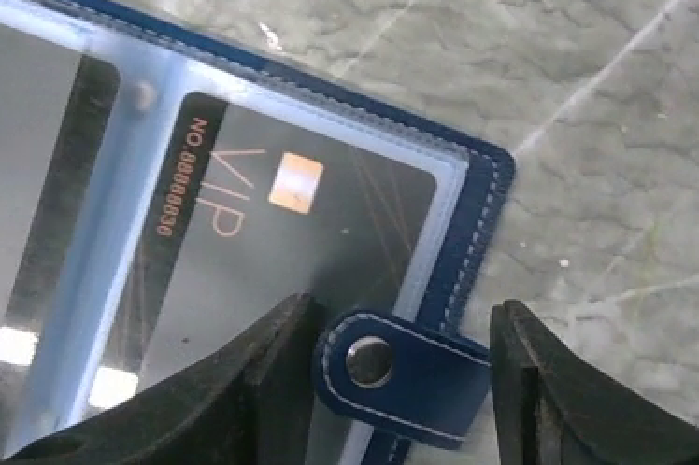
In the left-right direction, the card holder at (71, 290) is displaced from the claw by seven centimetres left.
